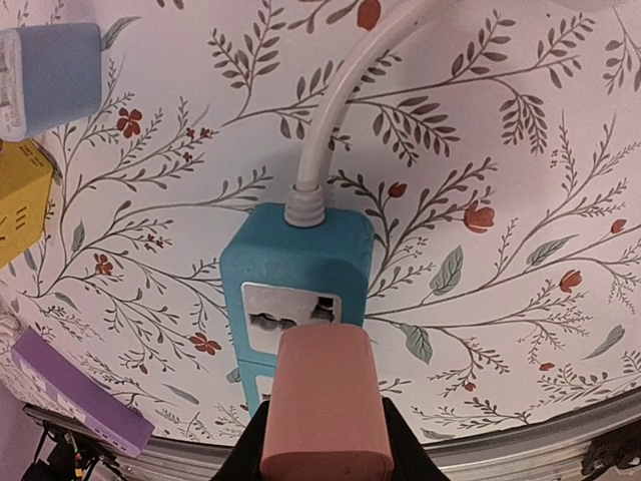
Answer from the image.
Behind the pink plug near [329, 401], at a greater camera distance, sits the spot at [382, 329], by 8.2 centimeters.
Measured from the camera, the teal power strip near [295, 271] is 10.4 centimeters away.
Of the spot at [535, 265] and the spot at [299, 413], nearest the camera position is the spot at [299, 413].
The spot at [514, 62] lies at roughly 8.8 centimeters from the camera.
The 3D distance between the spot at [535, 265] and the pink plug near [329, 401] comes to 10.3 centimeters.
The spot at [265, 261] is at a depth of 10.5 centimeters.
